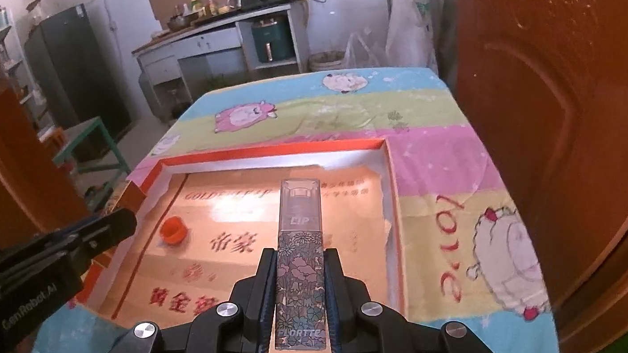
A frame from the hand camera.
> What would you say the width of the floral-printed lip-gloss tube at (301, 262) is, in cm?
1.9 centimetres.
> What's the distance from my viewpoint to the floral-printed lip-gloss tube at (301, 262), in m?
0.109 metres.
